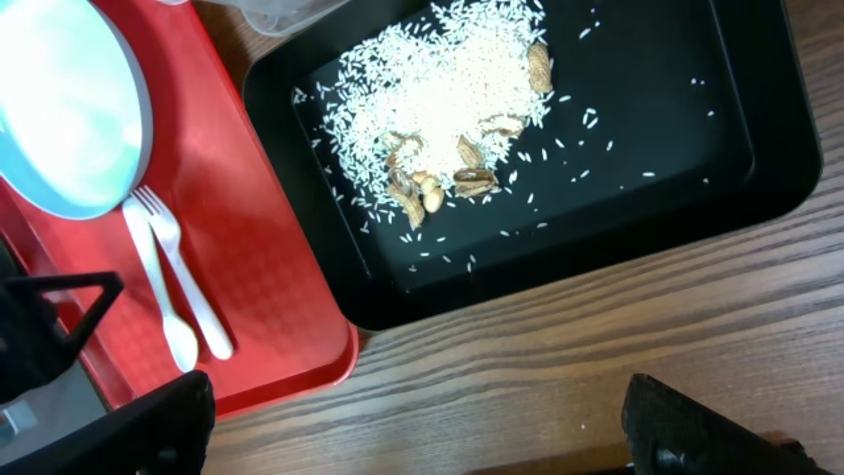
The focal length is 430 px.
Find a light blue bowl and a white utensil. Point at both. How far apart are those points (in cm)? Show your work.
Light blue bowl: pixel (74, 94), depth: about 34.2 cm
White utensil: pixel (162, 219), depth: about 34.8 cm
Gap across the image: about 12.2 cm
Depth gap = 34.8 - 34.2 = 0.6 cm
Total distance = sqrt(gap across the image^2 + depth gap^2) = sqrt(12.2^2 + 0.6^2) = 12.2 cm
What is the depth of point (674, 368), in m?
0.28
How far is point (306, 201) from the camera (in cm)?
29.0
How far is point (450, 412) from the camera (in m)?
0.33
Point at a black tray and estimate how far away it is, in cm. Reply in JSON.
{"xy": [733, 160], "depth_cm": 23.4}
